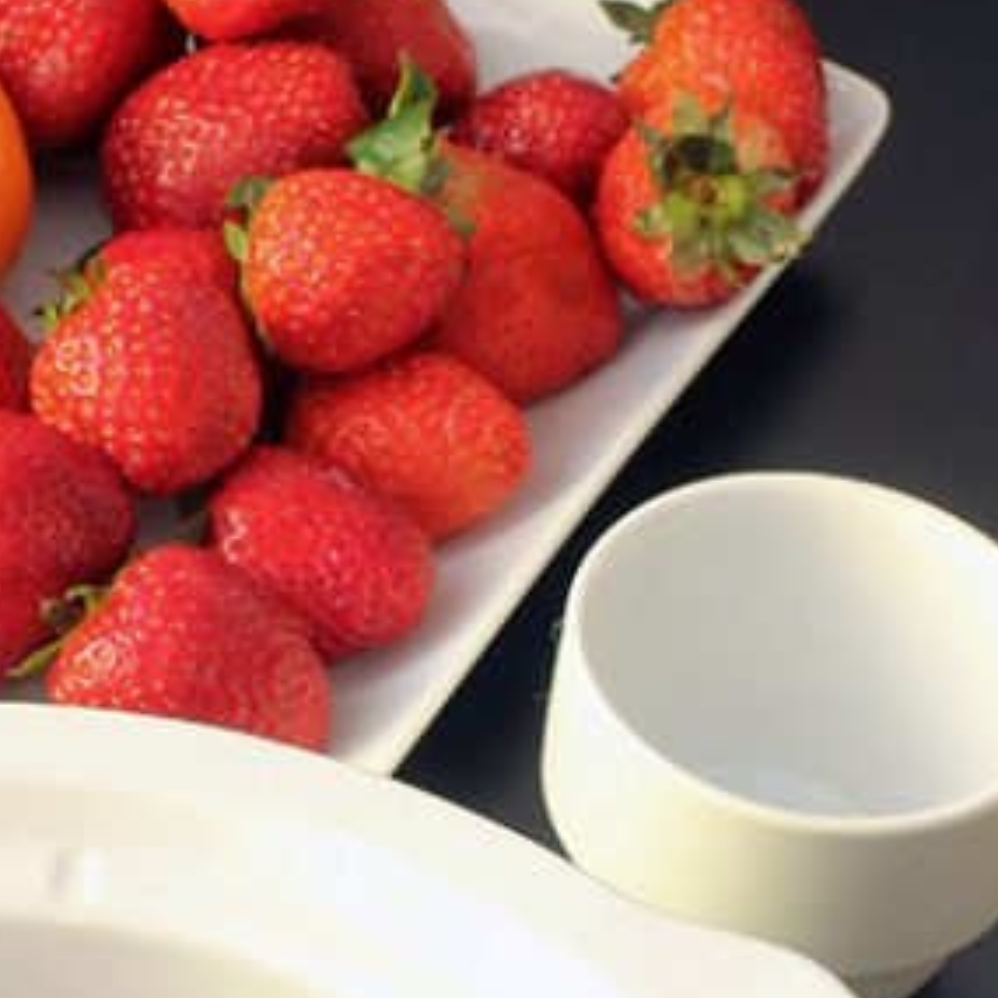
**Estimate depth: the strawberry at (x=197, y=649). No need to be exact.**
36 in

